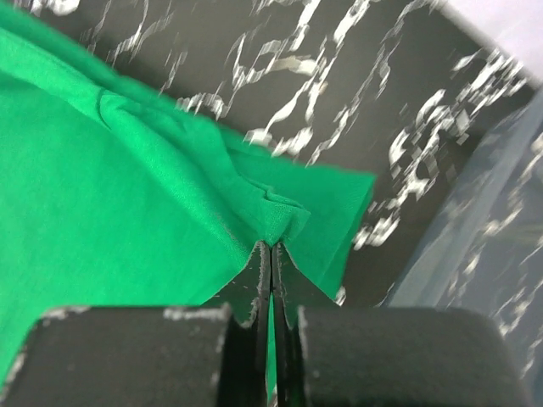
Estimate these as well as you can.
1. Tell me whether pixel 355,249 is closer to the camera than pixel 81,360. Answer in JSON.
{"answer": false}
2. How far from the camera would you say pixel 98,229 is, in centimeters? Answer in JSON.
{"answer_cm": 25.2}
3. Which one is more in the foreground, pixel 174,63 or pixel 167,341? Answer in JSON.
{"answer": "pixel 167,341"}
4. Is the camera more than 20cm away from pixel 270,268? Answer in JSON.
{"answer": false}
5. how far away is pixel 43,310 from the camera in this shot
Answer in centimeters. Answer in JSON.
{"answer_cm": 24.8}
